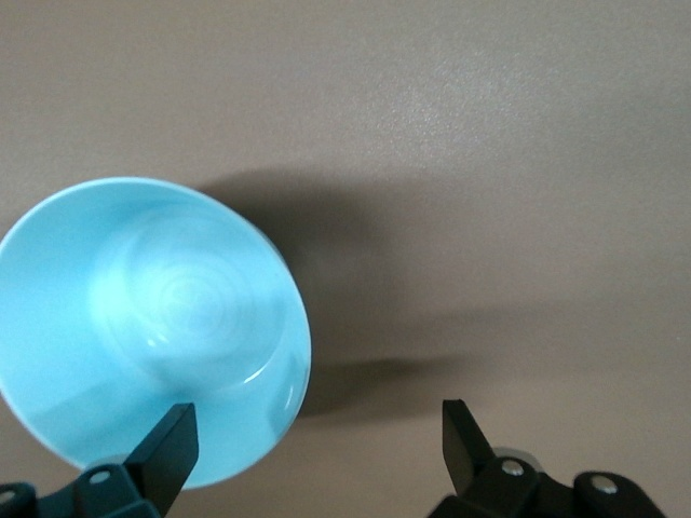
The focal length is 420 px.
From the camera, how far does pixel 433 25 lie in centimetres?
16.3

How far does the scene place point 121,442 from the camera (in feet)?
0.598

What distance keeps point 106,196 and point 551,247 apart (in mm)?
180

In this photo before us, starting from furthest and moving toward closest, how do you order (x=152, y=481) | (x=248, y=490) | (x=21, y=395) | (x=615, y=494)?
(x=248, y=490), (x=21, y=395), (x=152, y=481), (x=615, y=494)

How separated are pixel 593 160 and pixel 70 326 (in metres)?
0.237

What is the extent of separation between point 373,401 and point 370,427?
0.046 ft

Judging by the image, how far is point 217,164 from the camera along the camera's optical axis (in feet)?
0.585

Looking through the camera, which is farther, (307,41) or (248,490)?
(248,490)

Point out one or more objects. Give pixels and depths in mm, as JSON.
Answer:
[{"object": "blue bowl", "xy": [146, 325], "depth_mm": 196}]

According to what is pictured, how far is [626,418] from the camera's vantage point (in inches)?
7.73

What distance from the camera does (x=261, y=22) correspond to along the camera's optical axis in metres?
0.165

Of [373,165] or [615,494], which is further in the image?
[373,165]

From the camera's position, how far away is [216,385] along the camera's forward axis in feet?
0.661

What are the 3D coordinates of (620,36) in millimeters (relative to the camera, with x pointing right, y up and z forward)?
(106, 87, 161)

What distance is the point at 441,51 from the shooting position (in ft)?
0.540

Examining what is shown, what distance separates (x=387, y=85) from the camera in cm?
16.8

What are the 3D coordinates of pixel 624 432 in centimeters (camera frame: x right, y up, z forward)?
(13.2, -8.2, 19.8)

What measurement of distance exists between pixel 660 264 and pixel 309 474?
0.626ft
